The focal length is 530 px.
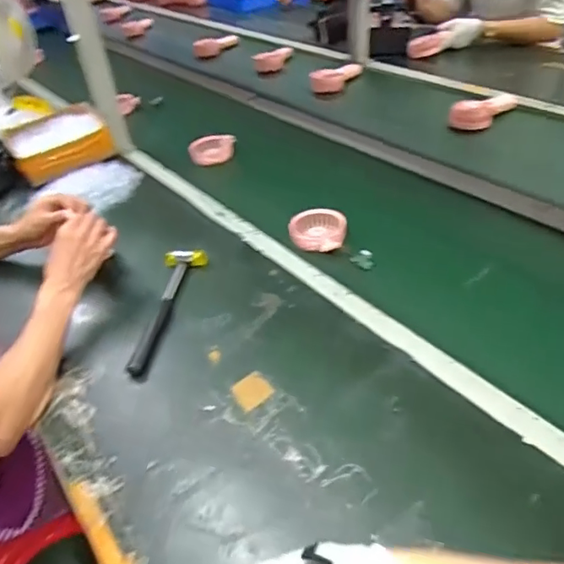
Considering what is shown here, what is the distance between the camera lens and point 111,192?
994 millimetres

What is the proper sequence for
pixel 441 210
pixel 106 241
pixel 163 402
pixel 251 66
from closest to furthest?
pixel 163 402 < pixel 106 241 < pixel 441 210 < pixel 251 66

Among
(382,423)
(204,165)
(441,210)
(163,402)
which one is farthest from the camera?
(204,165)

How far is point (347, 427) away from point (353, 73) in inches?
42.29

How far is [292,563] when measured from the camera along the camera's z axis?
11.91 inches

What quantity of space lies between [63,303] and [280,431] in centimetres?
35.9

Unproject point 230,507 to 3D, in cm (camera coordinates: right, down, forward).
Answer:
(-5.4, 23.3, 54.6)

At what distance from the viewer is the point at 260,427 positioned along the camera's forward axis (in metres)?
0.609

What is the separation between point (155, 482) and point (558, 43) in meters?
1.567

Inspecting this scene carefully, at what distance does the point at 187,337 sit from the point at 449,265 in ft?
1.325

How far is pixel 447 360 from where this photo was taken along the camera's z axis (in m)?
0.639

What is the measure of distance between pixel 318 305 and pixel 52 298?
1.198ft

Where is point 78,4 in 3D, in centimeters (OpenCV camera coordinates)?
(-37.9, -51.8, 98.7)

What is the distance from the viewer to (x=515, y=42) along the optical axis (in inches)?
54.45

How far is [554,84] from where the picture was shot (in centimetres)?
138.5

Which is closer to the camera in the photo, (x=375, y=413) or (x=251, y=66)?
(x=375, y=413)

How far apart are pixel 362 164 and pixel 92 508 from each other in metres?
0.803

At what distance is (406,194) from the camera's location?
974mm

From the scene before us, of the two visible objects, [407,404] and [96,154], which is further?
[96,154]

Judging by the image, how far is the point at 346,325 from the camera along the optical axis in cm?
68.8

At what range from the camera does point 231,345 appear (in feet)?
2.311

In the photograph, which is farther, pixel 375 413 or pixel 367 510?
pixel 375 413

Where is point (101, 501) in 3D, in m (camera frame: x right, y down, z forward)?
(-0.192, 0.234, 0.563)
